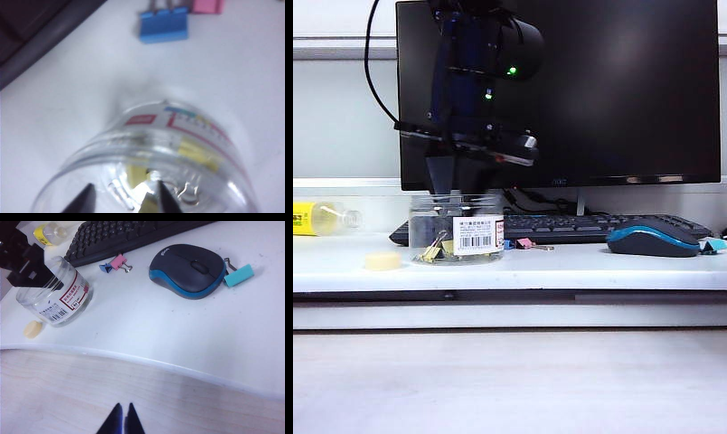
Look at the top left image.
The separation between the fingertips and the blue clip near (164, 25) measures 82 mm.
